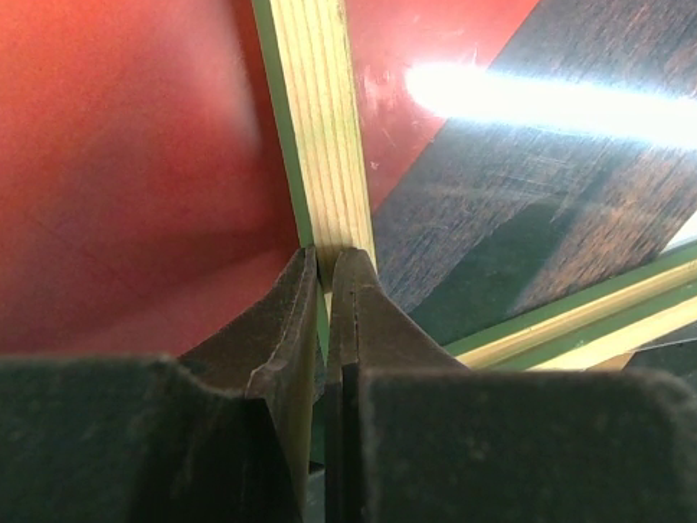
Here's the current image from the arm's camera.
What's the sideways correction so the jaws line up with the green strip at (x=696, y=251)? 15.5 cm right
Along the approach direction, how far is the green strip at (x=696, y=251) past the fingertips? 5.6 cm
